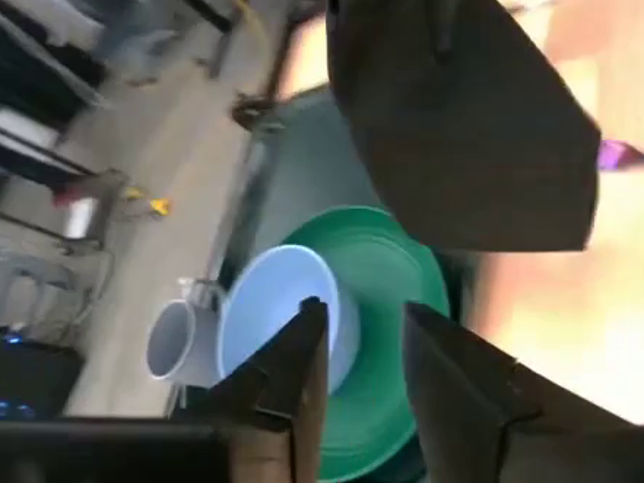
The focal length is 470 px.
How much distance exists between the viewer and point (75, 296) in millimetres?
3244

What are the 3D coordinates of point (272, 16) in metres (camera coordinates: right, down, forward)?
(-0.317, -1.425, 2.987)

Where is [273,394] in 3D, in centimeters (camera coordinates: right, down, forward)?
(-0.7, 2.1, 6.4)

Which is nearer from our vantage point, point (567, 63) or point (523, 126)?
point (523, 126)

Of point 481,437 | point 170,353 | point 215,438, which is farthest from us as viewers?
point 170,353

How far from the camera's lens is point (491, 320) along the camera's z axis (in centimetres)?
38.9

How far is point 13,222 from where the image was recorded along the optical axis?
3558mm

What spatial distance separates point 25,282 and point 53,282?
0.700 feet

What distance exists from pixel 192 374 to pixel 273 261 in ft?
0.497

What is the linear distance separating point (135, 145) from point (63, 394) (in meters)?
1.943

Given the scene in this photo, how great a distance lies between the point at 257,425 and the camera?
0.183ft

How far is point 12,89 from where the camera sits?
401.4 cm

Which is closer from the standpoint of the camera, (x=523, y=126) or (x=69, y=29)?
(x=523, y=126)

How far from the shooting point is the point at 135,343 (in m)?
2.491

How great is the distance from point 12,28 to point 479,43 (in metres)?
5.026

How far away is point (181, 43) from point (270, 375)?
4.456 m

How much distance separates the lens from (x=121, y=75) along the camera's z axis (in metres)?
4.474

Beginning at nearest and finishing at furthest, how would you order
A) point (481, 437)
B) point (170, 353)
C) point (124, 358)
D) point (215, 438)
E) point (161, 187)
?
point (215, 438) < point (481, 437) < point (170, 353) < point (124, 358) < point (161, 187)

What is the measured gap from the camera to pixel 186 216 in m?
2.694

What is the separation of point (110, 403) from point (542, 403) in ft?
8.932

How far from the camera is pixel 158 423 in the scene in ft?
0.116

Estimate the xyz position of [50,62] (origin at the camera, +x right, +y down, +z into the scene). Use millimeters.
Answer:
(-2471, -1632, 4196)

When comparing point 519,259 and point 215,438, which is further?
point 519,259
